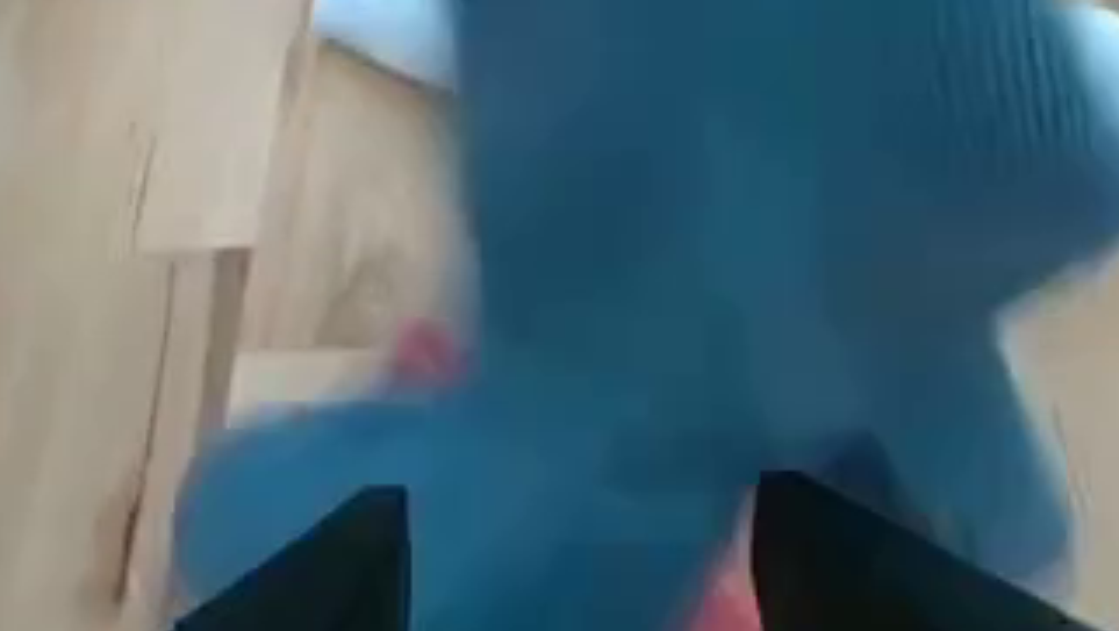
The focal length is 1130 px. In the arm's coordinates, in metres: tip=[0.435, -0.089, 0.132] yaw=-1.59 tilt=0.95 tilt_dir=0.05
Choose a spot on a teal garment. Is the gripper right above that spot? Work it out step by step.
Teal garment: pixel (796, 158)
Where the gripper would land: (597, 581)
Offset right in the picture ≈ 0.019 m
Offset up in the picture ≈ 0.019 m
Picture right, in the arm's axes = (cos(yaw), sin(yaw)) = (cos(-1.59), sin(-1.59)) = (-0.019, -1.000)
Picture up, in the arm's axes = (-sin(yaw), cos(yaw)) = (1.000, -0.019)
Move = offset right · picture right + offset up · picture up = 0.019 · (-0.019, -1.000) + 0.019 · (1.000, -0.019) = (0.019, -0.019) m
Target = tip + move = (0.435, -0.089) + (0.019, -0.019) = (0.454, -0.108) m
Length of the move = √(0.019² + (-0.019)²) = 0.027 m
Lined up (within 0.02 m)? 0.027 ≥ 0.02, so no
